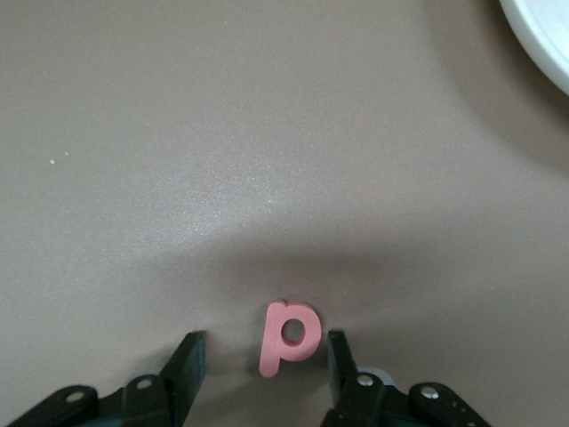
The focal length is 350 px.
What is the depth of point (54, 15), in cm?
16.3
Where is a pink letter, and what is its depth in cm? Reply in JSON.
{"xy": [276, 349], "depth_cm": 15.2}
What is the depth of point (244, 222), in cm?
16.1
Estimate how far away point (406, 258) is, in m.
0.164
